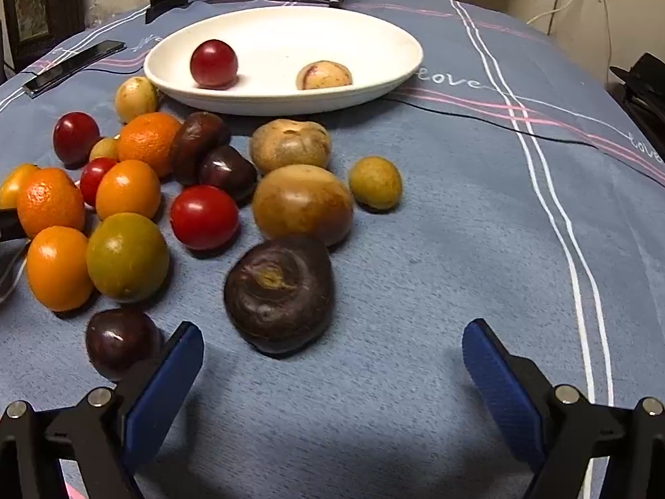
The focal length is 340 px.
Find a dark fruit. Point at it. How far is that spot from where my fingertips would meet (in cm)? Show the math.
Where the fingertips would meet: at (338, 324), depth ≈ 12.9 cm
Dark fruit: at (279, 290), depth ≈ 12.1 cm
Forward = object depth − fingertip depth = 12.1 − 12.9 = -0.8 cm
Right of the fingertips ≈ -2.1 cm
Down from the fingertips ≈ -1.5 cm
Straight-line distance = √(forward² + right² + down²) = √((-0.8)² + (-2.1)² + (-1.5)²) = 2.7 cm
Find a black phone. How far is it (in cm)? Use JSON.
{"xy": [77, 62], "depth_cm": 33.0}
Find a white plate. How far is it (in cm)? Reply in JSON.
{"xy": [276, 39], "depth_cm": 33.8}
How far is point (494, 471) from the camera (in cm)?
9.2
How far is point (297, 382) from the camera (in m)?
0.12
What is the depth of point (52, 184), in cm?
13.1
